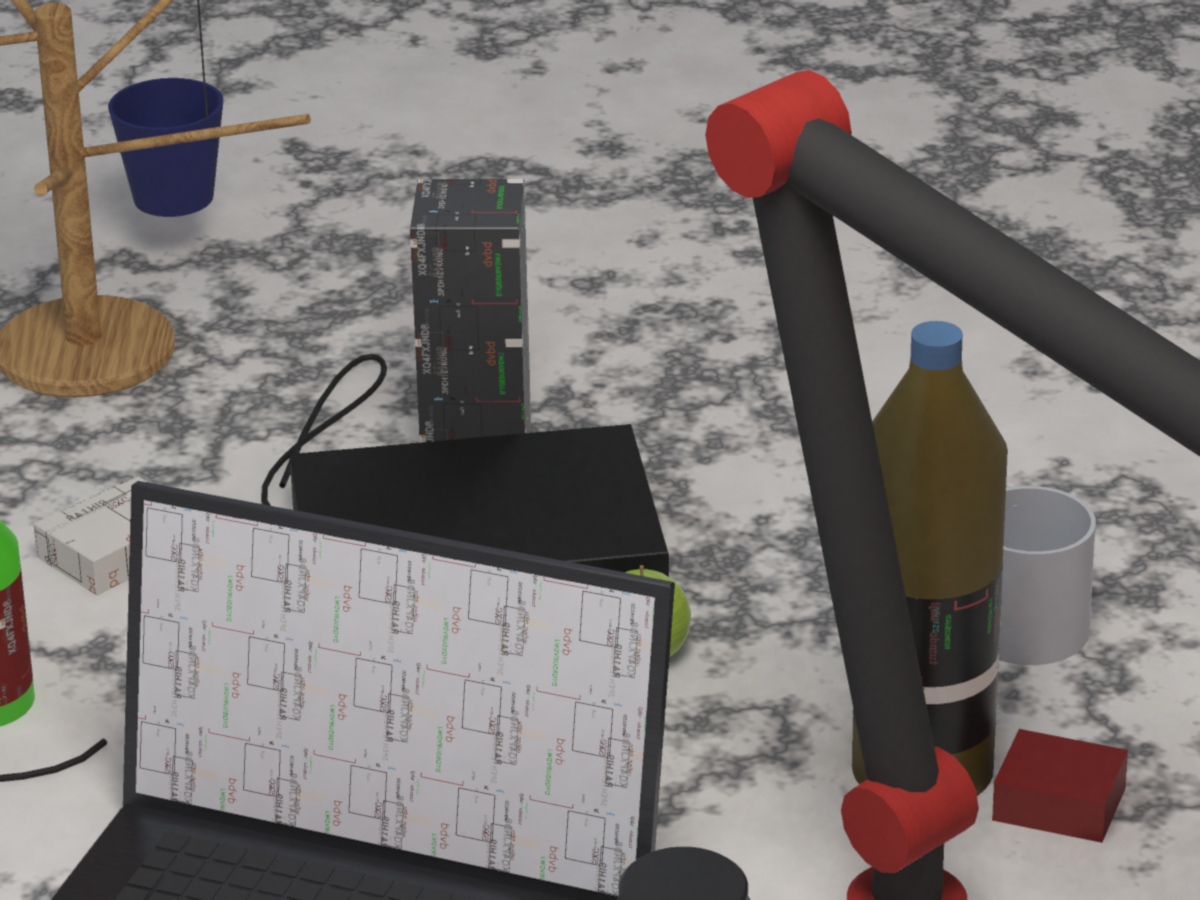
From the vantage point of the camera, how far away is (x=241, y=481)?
9.179 ft

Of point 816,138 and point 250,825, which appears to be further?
point 250,825

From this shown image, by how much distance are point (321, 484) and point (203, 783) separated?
0.332m

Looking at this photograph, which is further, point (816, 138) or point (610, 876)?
point (610, 876)

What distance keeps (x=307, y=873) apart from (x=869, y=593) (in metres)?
0.400

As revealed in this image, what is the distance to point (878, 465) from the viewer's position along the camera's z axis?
87.78 inches

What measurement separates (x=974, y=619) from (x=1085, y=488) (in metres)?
0.398

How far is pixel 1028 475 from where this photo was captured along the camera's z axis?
2.789 metres

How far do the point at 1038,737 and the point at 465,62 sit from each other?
1.078m

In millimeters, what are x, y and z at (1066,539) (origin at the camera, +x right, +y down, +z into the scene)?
(304, 58, 2623)

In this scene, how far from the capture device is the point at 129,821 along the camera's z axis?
2.446 metres

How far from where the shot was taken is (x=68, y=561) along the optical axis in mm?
2688

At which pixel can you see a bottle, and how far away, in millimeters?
[947,541], 2361 millimeters

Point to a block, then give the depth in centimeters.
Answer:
(1060, 785), 243.3 centimeters

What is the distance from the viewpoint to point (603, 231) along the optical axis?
309.8cm

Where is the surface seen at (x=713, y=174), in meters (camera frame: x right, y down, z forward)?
(0.090, -0.217, 3.175)

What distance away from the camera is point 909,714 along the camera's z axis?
226.7 cm

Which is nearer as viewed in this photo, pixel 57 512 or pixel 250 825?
pixel 250 825

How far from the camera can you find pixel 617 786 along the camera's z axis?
7.680ft
